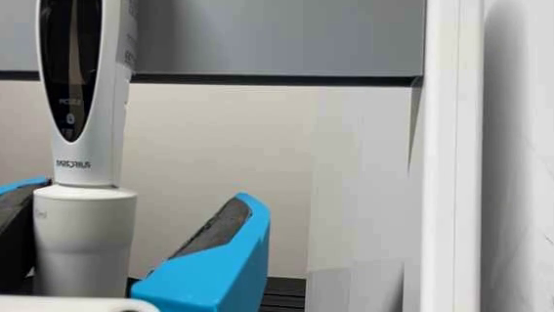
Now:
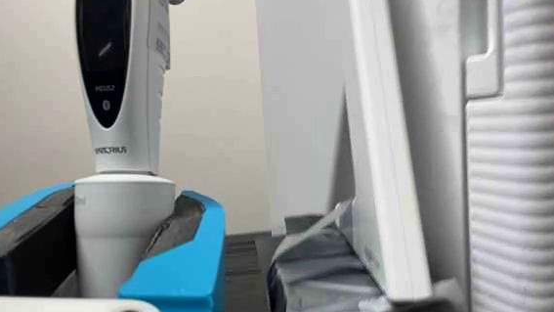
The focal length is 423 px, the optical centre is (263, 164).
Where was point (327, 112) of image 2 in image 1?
[380, 267]
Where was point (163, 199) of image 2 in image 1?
moved
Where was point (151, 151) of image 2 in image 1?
moved
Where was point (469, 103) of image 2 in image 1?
out of view
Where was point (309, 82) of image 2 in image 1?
[364, 207]
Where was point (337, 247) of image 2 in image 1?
out of view
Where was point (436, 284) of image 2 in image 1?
out of view
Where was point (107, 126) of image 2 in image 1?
moved
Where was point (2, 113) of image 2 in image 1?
hidden
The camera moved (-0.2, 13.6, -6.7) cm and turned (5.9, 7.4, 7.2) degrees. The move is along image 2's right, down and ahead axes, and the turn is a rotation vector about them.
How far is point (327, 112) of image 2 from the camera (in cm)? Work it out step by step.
In image 1: (380, 267)
Lens distortion: small
Without the rotation = (380, 267) rotated by (-5.9, -7.4, -7.2) degrees = (340, 298)
Parallax in y = 298 − 112 = 186 px
Pixels from centre = 298 − 164 = 134 px
Depth = (focal length × move down − pixels from centre × move ahead) / parallax = (423 × 13.6 − 134 × (-6.7)) / 186 = (5752.8 − (-897.8)) / 186 = 6650.6 / 186 = 35.8 cm
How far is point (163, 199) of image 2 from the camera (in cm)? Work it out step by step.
In image 1: it moved, so can't triangulate
Estimated depth ≈ 11.3 cm
